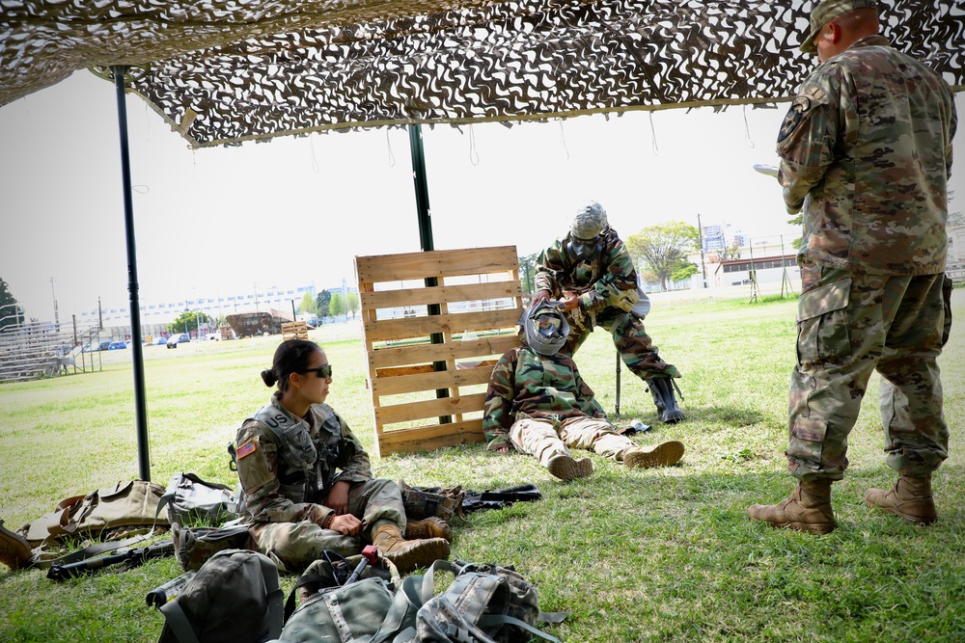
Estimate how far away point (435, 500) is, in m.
3.264
